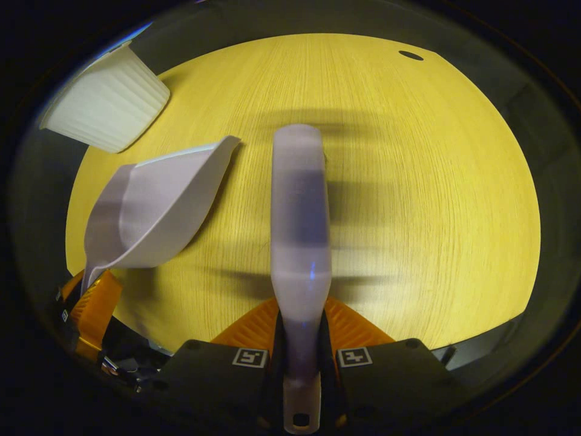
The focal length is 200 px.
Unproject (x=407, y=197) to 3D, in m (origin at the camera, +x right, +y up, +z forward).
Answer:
(0.096, 0.020, 0.138)

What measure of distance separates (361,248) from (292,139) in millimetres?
101

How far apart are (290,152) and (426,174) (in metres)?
0.124

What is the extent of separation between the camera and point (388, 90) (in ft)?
0.513

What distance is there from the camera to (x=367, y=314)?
0.128 metres

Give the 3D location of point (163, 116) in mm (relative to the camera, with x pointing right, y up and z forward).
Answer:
(-204, 185, 218)

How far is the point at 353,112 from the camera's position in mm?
160

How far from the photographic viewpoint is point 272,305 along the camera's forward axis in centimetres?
11.5

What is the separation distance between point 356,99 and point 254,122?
0.113 metres

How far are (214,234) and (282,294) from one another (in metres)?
0.099

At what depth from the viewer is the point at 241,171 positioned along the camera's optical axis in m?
0.170

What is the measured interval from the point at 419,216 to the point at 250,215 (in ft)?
0.464

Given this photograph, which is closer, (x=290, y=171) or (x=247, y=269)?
(x=290, y=171)

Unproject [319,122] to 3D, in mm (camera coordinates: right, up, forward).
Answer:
(27, 106, 165)

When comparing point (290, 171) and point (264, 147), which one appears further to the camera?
point (264, 147)

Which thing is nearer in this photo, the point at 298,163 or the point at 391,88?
the point at 298,163

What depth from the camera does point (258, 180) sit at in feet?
0.542

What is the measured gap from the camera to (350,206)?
146 millimetres

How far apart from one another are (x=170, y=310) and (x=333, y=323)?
180 mm

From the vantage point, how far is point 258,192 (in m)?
0.163

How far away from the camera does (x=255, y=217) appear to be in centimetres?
16.0
